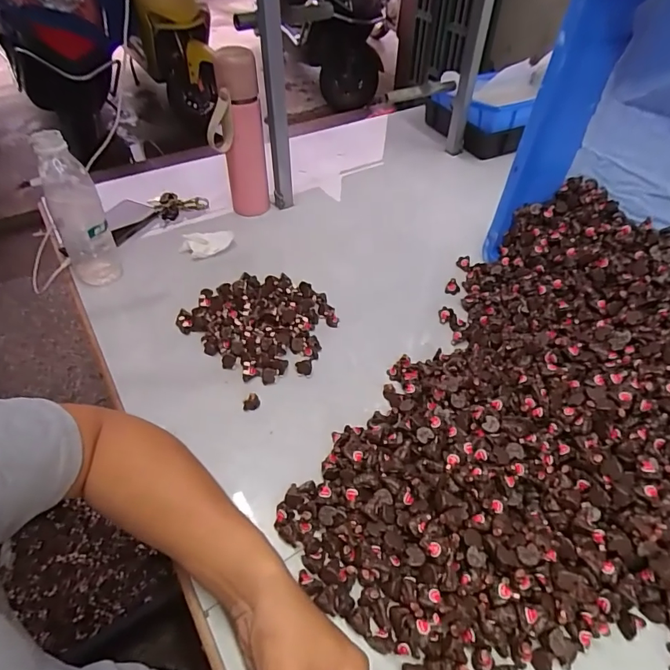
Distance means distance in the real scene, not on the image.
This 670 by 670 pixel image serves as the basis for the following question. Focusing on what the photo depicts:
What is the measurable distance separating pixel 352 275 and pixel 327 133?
1.503 feet

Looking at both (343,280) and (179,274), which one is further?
(343,280)

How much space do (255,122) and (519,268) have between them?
475 mm

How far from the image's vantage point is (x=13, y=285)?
5.741 ft

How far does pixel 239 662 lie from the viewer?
0.384 metres

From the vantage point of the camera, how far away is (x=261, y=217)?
845 mm

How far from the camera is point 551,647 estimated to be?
14.86 inches

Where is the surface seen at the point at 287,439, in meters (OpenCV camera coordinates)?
(-0.056, 0.122, 0.529)

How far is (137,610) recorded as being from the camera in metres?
0.973

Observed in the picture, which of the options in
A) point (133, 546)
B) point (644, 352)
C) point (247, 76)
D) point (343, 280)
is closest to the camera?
point (644, 352)

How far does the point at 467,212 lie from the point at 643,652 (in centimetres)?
67.7

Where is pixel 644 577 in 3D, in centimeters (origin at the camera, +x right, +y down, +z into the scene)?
(27.1, 21.3, 39.9)

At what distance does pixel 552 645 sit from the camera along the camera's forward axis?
1.238 ft

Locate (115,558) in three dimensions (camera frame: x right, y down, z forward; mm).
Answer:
(-492, 500, 1017)

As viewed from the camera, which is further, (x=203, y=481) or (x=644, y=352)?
(x=644, y=352)

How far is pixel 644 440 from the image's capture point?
454 millimetres

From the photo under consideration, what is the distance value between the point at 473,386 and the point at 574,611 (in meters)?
0.231

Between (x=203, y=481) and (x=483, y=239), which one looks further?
(x=483, y=239)

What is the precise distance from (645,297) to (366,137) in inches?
27.84

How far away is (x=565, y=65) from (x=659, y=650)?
2.024 ft

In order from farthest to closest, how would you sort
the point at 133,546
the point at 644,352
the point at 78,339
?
the point at 78,339 → the point at 133,546 → the point at 644,352

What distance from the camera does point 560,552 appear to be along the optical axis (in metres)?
0.417

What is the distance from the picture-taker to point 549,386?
0.514 meters
